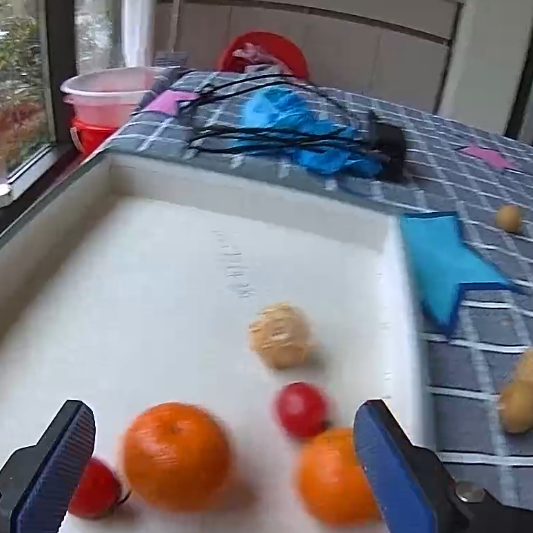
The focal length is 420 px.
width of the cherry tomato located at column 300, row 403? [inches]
approx. 0.8 inches
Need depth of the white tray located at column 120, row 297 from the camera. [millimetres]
approx. 218 millimetres
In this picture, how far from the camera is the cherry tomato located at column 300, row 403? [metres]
approx. 0.158 metres
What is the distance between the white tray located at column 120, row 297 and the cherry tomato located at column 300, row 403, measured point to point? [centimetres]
approx. 11.1 centimetres
